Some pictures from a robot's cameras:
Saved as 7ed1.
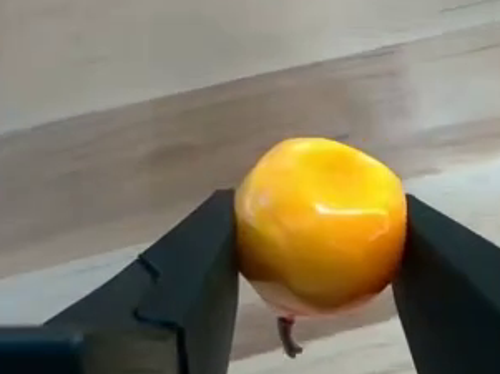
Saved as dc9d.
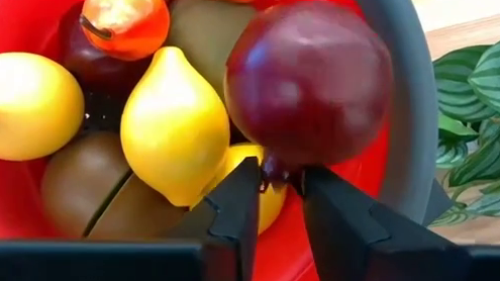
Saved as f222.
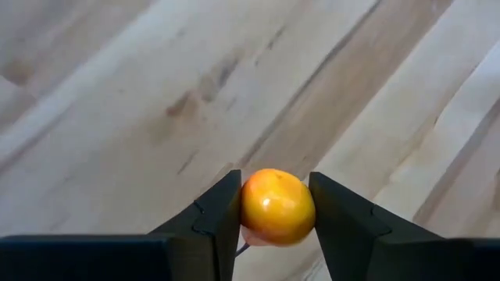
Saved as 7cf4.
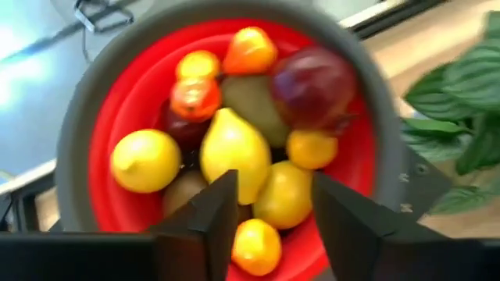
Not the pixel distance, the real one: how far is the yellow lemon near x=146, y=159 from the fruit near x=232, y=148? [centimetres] 5.5 centimetres
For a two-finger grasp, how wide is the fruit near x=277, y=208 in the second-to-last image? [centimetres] 2.7 centimetres
